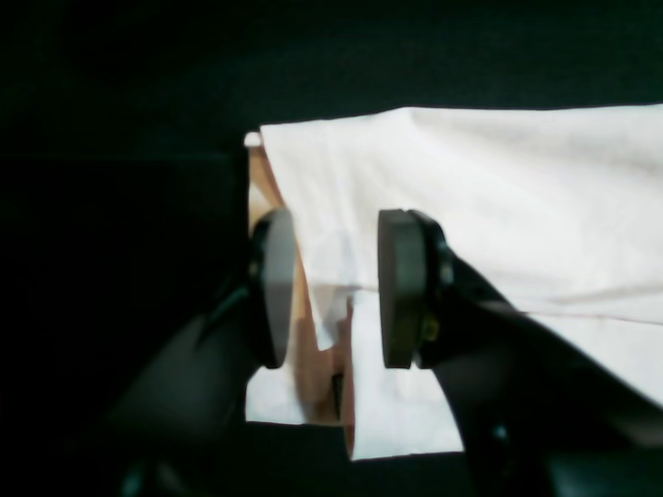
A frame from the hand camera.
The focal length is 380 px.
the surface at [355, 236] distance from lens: 16.0 cm
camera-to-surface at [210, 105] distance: 16.8 cm
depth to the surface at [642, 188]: 14.8 cm
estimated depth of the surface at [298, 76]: 16.2 cm
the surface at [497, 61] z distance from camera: 14.8 cm
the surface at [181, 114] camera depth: 17.0 cm
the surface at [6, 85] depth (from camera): 17.7 cm
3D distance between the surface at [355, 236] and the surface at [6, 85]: 17.6 cm
